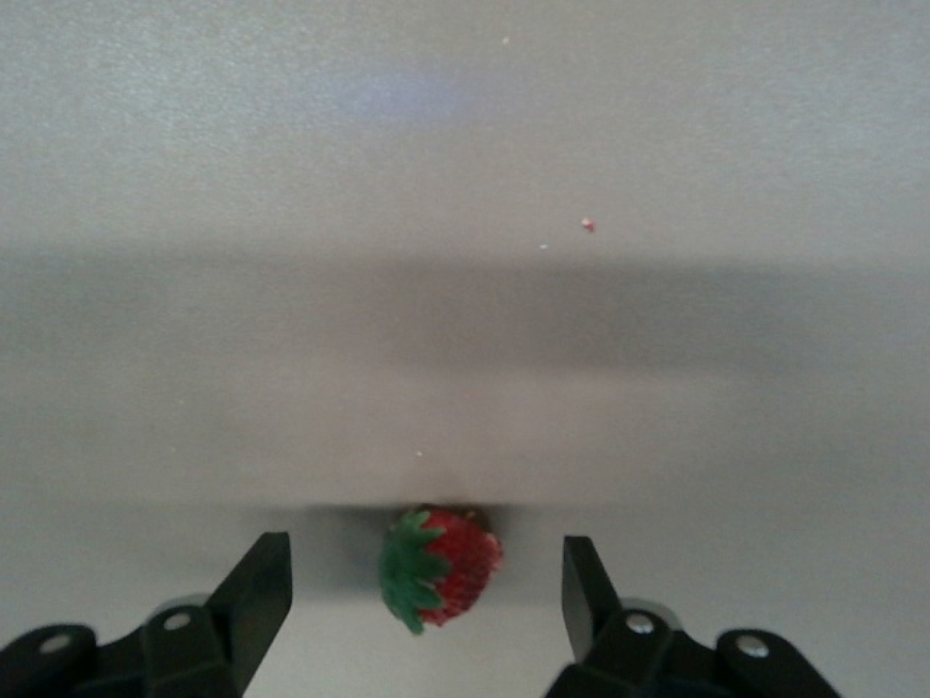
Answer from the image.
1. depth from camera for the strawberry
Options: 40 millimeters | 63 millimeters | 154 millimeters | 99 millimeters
154 millimeters
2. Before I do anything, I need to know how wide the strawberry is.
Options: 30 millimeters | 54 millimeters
30 millimeters
